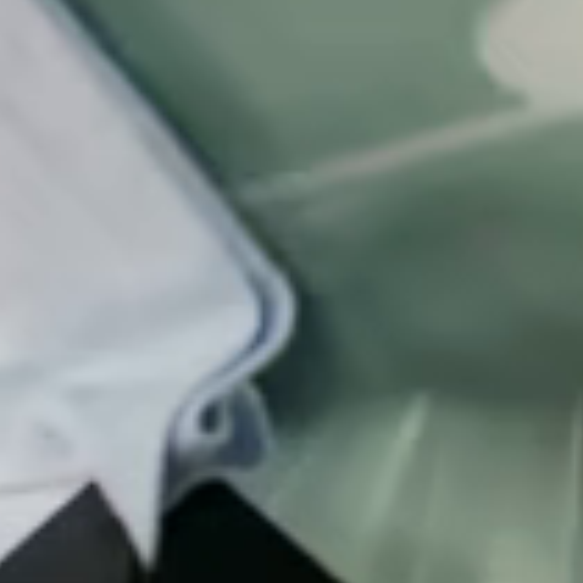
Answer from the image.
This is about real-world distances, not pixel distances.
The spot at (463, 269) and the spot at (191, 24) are 41 mm apart.
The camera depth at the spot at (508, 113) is 130 mm.
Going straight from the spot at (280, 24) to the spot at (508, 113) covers 26 mm.
